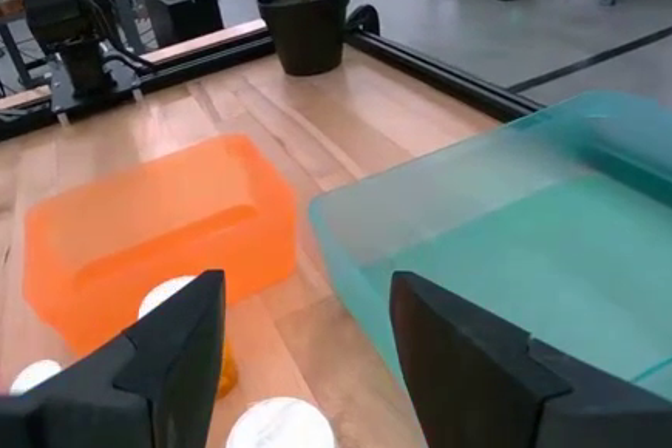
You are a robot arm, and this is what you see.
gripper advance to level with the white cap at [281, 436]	62 mm
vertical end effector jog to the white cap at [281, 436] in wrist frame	down by 103 mm
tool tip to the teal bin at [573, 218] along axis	235 mm
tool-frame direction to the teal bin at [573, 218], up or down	down
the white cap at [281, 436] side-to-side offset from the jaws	left by 3 mm
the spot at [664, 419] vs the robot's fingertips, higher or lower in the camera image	lower
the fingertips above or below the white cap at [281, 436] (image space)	above
